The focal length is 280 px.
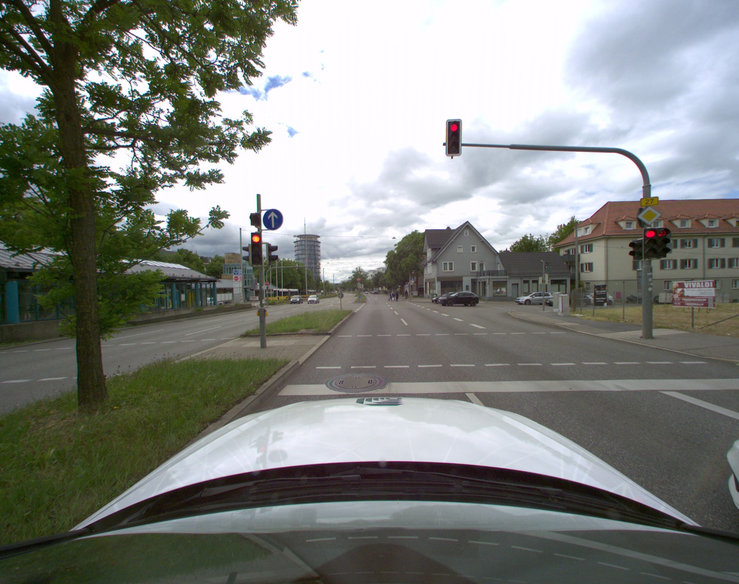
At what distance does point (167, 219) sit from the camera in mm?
4052

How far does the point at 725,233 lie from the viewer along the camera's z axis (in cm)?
3780

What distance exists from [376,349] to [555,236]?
64.3 metres

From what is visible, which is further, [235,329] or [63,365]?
[235,329]

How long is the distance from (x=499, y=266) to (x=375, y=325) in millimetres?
36248

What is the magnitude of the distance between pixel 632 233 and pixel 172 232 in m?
52.4

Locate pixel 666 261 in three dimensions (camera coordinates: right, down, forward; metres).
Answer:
(41.93, -4.18, 38.48)

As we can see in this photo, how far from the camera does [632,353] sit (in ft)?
21.5

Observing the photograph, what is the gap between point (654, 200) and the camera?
7.95m

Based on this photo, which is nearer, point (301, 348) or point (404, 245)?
point (301, 348)

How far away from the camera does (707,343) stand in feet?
23.1

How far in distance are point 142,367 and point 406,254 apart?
57067 mm

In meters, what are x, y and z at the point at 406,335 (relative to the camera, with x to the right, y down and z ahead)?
(1.28, 1.50, 9.61)

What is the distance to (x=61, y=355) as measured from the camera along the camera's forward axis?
27.7 ft

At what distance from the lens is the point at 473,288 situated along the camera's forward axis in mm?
43872

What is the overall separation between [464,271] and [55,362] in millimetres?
42907

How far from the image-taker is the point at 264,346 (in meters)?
7.90

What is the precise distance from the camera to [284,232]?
7908mm

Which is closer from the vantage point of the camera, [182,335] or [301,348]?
[301,348]

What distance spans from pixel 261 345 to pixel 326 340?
193cm

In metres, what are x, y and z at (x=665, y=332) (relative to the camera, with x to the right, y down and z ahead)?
(9.42, 1.26, 8.69)

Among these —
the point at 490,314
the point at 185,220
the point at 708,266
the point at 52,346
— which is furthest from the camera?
the point at 708,266

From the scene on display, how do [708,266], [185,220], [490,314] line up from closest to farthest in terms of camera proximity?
[185,220] < [490,314] < [708,266]
